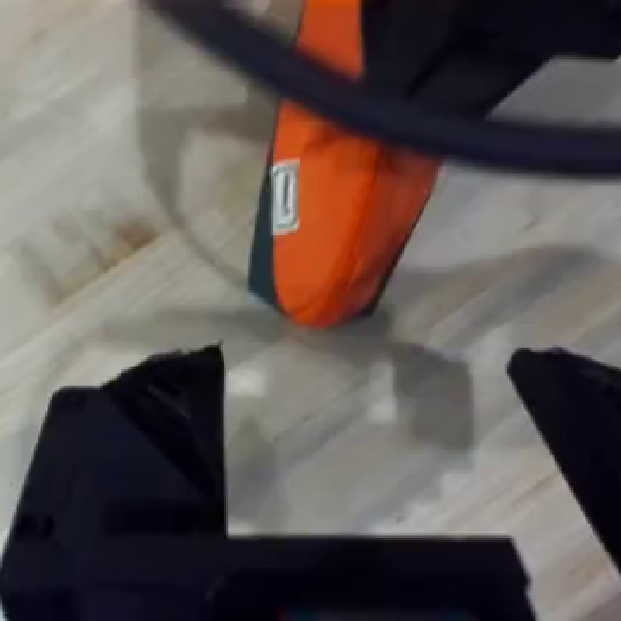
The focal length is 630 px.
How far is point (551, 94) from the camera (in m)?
0.391
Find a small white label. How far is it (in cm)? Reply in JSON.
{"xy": [287, 171], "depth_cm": 33.7}
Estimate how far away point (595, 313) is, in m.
0.380
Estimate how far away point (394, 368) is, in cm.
37.5
